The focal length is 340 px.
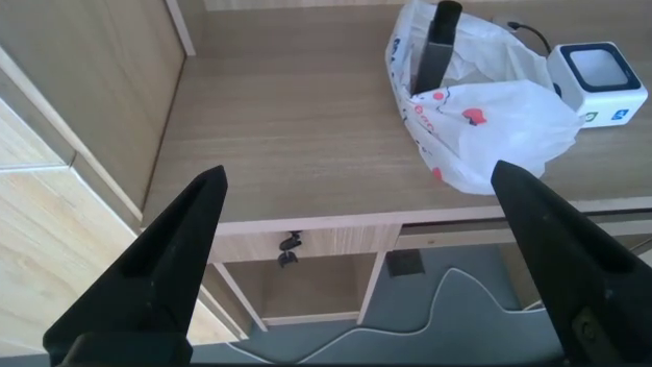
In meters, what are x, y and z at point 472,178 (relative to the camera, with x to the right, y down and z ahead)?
(0.166, -0.005, 0.391)

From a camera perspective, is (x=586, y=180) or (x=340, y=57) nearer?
(x=586, y=180)

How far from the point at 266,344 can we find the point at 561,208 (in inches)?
39.91

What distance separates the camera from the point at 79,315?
0.07 m

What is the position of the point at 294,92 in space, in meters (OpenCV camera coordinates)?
(-0.050, -0.139, 0.532)

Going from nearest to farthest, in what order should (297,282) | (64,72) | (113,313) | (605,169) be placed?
(113,313) → (64,72) → (605,169) → (297,282)

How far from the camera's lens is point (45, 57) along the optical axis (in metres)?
0.27

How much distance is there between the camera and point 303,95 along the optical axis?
52.9 cm

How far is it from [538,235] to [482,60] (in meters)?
0.53

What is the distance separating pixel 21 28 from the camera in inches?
9.92

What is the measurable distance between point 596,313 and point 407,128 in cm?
42.9

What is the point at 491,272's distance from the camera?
3.582 ft

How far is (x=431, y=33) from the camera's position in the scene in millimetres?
445

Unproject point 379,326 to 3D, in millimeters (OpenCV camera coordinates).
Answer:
(157, 424, 1003)

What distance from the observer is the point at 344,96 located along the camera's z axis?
1.736 ft

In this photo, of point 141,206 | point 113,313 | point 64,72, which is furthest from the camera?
point 141,206

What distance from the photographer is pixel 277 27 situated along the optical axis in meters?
0.64

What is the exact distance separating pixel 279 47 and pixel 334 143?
0.794 ft

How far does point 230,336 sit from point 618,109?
89.4cm

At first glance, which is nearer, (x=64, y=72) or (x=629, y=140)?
(x=64, y=72)

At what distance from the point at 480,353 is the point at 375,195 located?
2.668 ft

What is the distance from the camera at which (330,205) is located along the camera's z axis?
415mm

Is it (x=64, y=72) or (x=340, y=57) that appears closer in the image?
(x=64, y=72)
